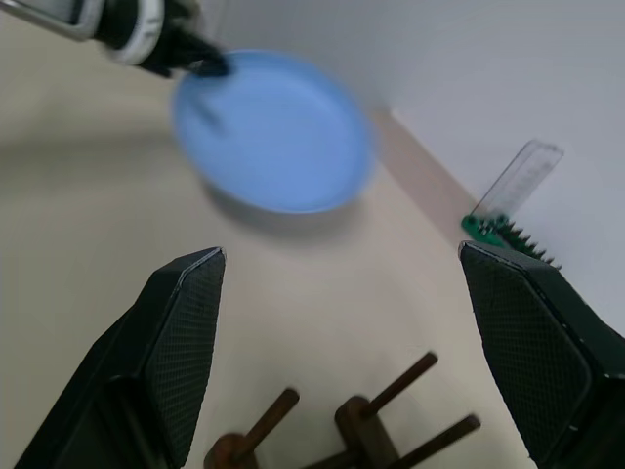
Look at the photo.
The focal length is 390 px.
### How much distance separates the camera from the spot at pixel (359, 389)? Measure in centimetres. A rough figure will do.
Roughly 29 centimetres.

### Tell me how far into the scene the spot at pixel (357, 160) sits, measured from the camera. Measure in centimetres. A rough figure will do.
Estimated at 40 centimetres.

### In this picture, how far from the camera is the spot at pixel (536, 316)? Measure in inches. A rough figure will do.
Somewhere near 3 inches.

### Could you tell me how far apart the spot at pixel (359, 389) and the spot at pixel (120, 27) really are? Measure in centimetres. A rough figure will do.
I get 33 centimetres.

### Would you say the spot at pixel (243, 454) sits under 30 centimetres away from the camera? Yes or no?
yes

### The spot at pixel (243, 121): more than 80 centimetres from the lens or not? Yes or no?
no

